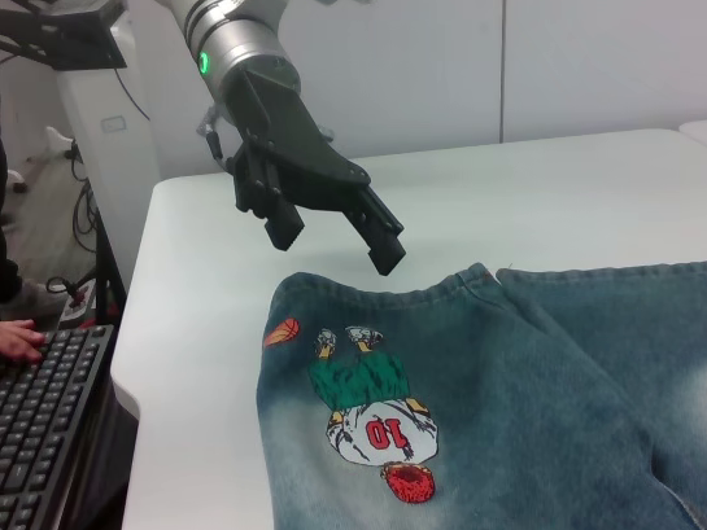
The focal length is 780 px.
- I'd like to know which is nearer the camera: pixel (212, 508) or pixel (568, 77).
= pixel (212, 508)
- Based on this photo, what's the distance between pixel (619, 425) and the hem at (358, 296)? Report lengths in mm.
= 210
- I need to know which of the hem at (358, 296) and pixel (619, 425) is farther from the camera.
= hem at (358, 296)
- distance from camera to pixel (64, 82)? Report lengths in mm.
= 1431
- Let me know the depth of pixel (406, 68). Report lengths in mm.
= 829
